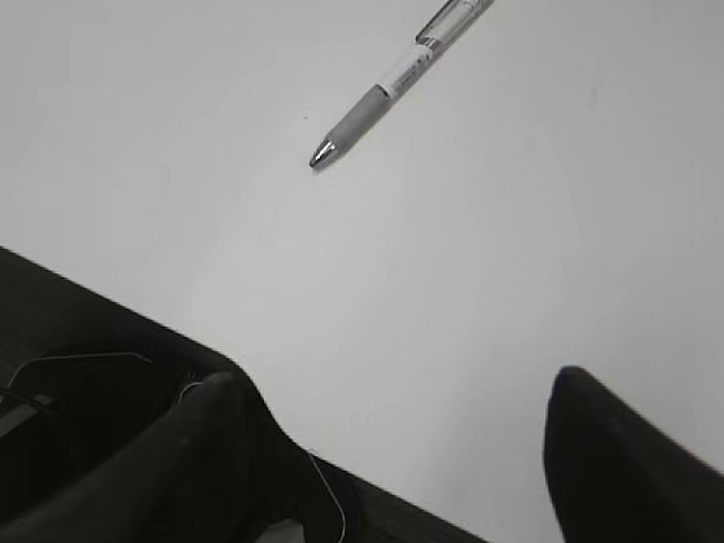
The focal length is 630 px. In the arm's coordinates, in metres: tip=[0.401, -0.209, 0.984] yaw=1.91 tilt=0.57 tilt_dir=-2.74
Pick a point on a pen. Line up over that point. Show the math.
Pen: pixel (387, 90)
Spot straight below the gripper: (405, 395)
Offset right in the picture ~ -0.008 m
Offset up in the picture ~ 0.155 m
Picture right, in the arm's axes = (cos(yaw), sin(yaw)) = (cos(1.91), sin(1.91)) = (-0.333, 0.943)
Picture up, in the arm's axes = (-sin(yaw), cos(yaw)) = (-0.943, -0.333)
Move = offset right * picture right + offset up * picture up = -0.008 * (-0.333, 0.943) + 0.155 * (-0.943, -0.333) = (-0.144, -0.059) m
Target = tip + move = (0.401, -0.209) + (-0.144, -0.059) = (0.257, -0.268) m
Distance to move = sqrt((-0.144)**2 + (-0.059)**2) = 0.156 m
Lined up already (within 0.02 m)? 0.156 >= 0.02, so no
